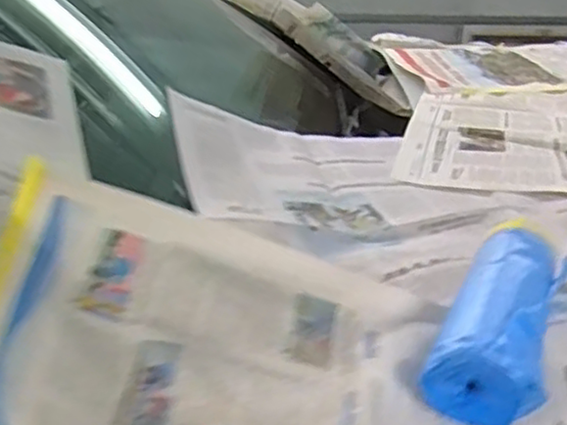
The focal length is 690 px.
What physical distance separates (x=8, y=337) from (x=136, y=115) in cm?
142.6

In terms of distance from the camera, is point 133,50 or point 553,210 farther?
point 133,50

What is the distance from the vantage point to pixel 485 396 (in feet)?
1.584

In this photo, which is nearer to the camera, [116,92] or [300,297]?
[300,297]

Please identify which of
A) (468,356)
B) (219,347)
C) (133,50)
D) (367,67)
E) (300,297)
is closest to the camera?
(468,356)

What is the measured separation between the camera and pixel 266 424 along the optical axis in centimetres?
47.2

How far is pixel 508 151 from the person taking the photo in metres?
0.980

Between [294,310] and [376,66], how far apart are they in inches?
43.42

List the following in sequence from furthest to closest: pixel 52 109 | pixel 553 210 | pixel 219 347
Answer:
1. pixel 553 210
2. pixel 52 109
3. pixel 219 347

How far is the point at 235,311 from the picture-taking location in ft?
1.779

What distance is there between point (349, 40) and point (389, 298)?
3.525 feet

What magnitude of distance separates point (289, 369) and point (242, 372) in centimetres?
3.5

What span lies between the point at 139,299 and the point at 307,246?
216 mm

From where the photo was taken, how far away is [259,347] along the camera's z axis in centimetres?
52.2

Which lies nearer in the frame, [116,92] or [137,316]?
[137,316]

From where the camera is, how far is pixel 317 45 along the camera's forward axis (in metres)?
1.260

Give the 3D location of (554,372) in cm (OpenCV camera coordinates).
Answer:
(21.4, 12.6, 53.8)

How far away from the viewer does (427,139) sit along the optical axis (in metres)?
1.025

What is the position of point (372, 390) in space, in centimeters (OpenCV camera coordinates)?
(6.4, 12.8, 49.7)

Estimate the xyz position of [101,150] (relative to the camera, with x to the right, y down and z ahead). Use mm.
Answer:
(-489, -167, 1877)

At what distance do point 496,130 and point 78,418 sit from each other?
817 millimetres

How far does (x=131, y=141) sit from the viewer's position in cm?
189.6

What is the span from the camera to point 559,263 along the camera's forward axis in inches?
22.84
